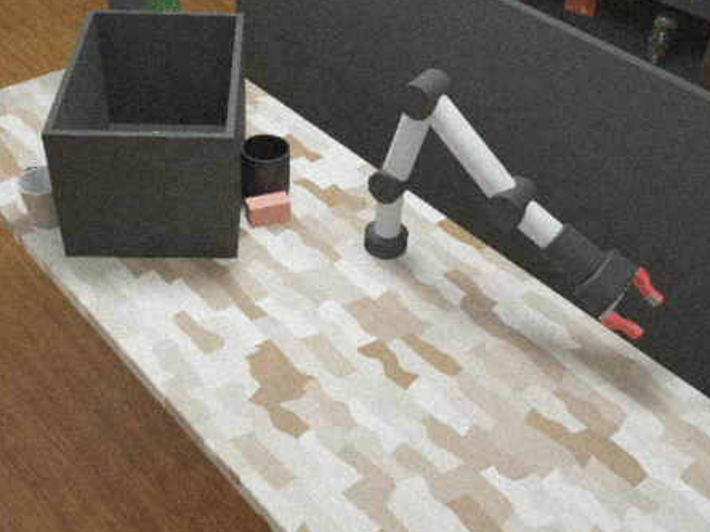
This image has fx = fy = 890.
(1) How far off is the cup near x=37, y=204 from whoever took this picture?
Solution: 4.4 feet.
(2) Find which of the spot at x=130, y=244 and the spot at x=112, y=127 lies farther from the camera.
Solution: The spot at x=112, y=127.
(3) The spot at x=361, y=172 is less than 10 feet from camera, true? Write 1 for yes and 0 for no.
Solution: 1
